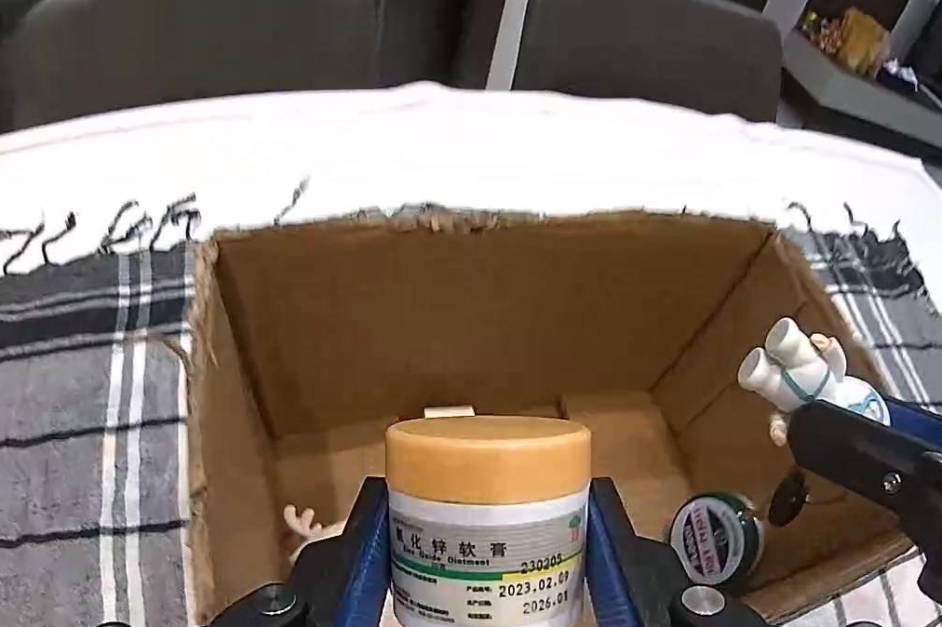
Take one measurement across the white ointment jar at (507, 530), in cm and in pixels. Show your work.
True size ≈ 3.5 cm
Opposite edges: (389, 530), (586, 530)
Size in the image = 586 - 389 = 197 px
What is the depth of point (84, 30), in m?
0.367
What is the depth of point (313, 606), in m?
0.078
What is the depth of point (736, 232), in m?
0.223
